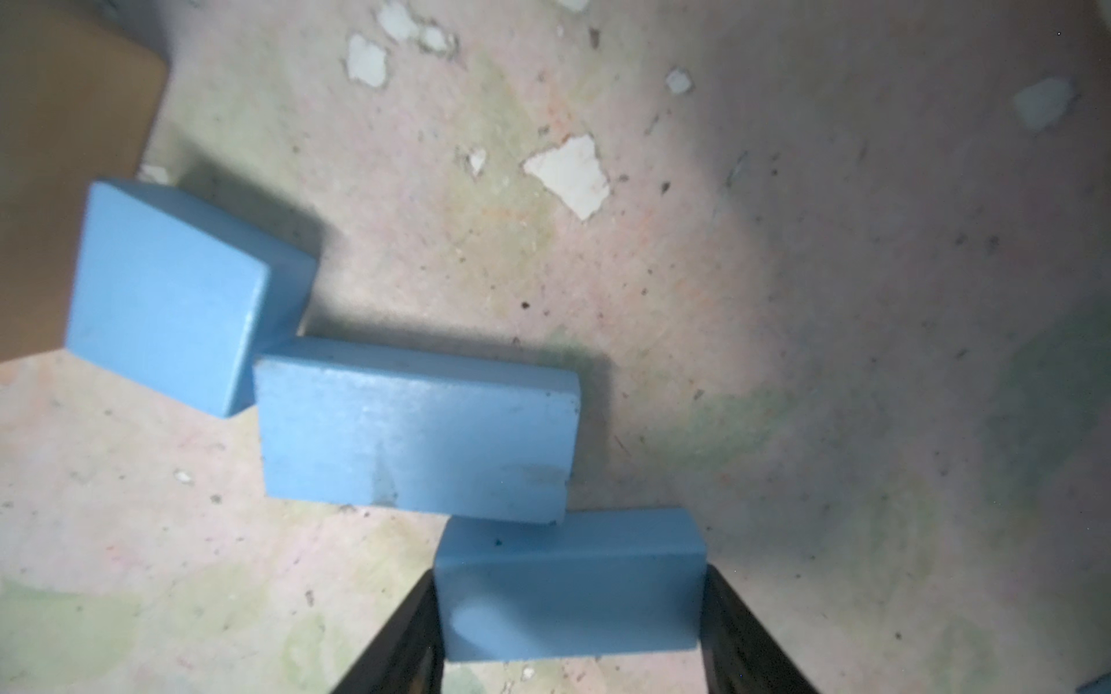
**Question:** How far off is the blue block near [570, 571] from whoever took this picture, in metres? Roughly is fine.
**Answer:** 0.08 m

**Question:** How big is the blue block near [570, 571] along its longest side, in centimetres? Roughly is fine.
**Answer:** 6 cm

